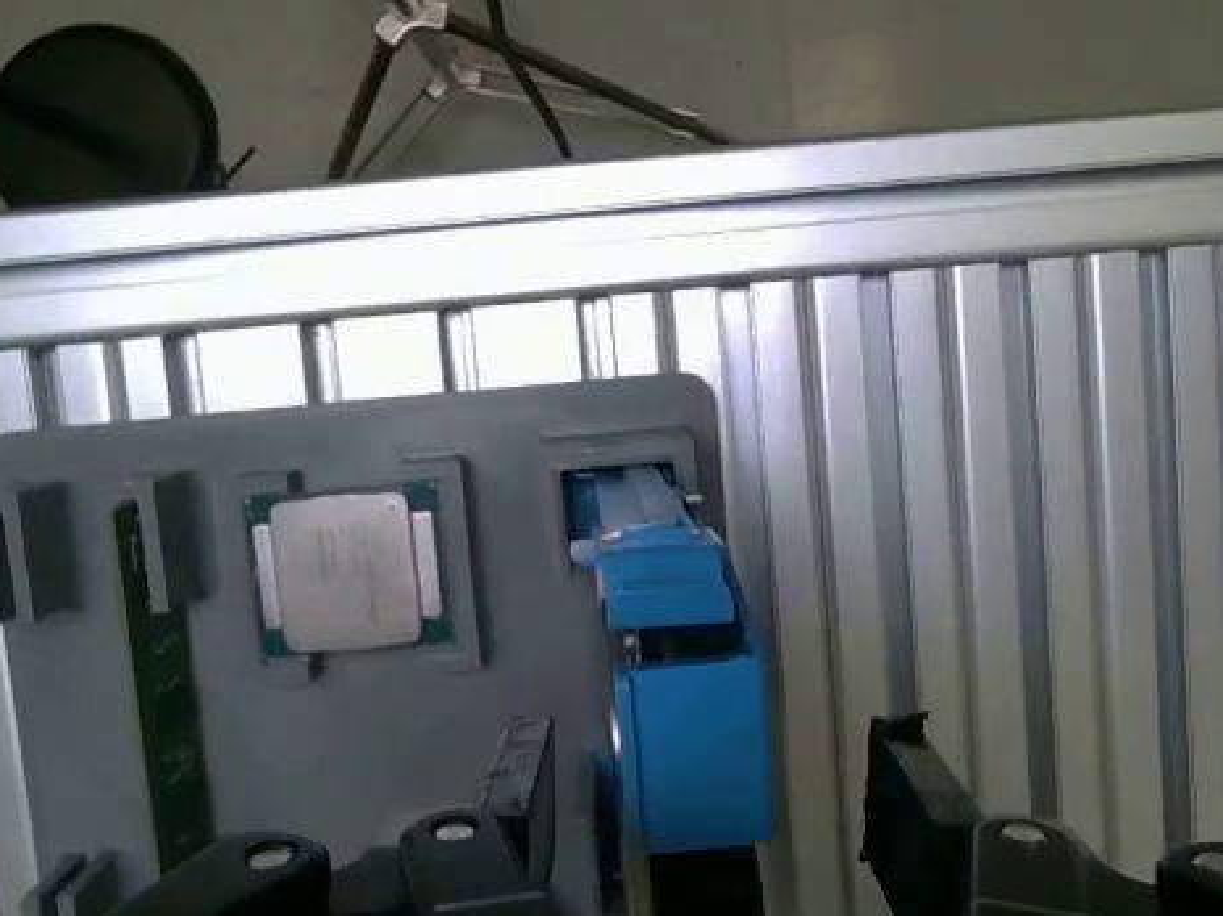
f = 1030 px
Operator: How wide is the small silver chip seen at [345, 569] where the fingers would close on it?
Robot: I'd estimate 0.042 metres.
